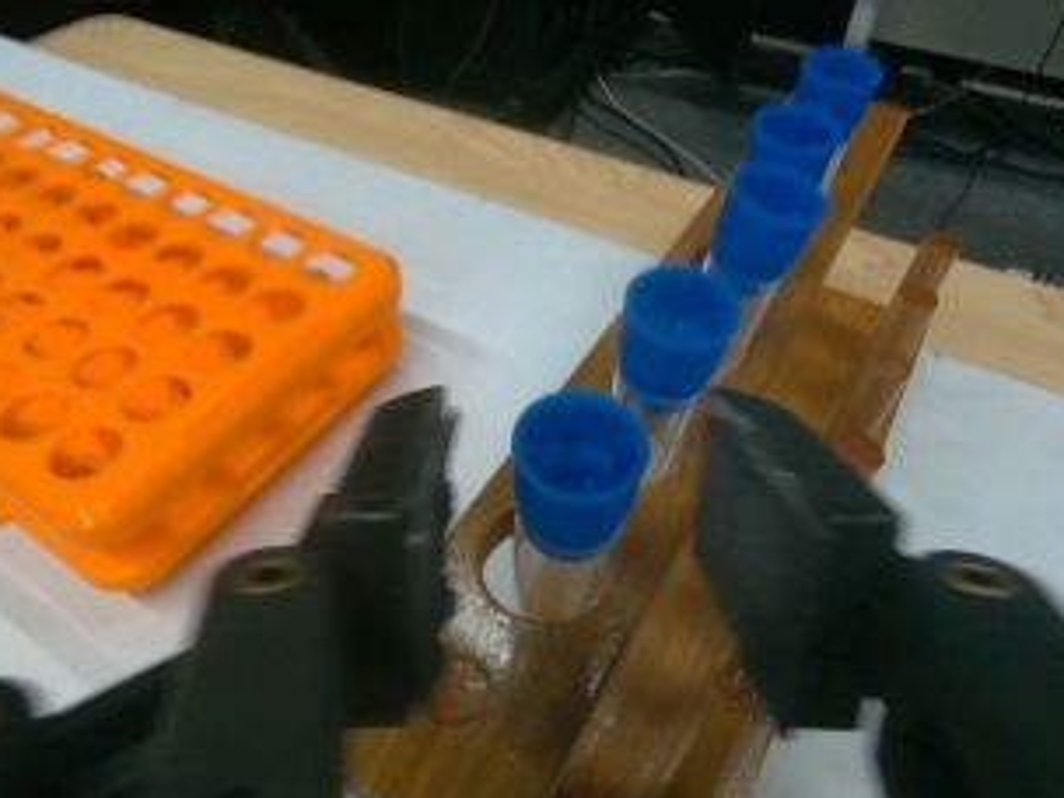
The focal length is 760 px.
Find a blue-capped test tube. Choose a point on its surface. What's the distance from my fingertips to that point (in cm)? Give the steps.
Where the fingertips would meet: at (559, 456), depth ≈ 11.2 cm
Blue-capped test tube: at (775, 204), depth ≈ 13.0 cm
Ahead = object depth - fingertip depth = 13.0 - 11.2 = 1.8 cm
Right of the fingertips ≈ 3.9 cm
Down from the fingertips ≈ -4.2 cm
Distance = √(ahead² + right² + down²) = √(1.8² + 3.9² + (-4.2)²) = 6.0 cm
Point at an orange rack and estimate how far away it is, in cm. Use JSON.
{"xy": [106, 327], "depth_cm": 22.1}
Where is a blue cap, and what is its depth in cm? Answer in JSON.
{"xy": [579, 442], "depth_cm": 8.3}
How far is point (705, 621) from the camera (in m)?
0.193
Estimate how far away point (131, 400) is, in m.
0.204
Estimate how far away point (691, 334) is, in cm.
10.3
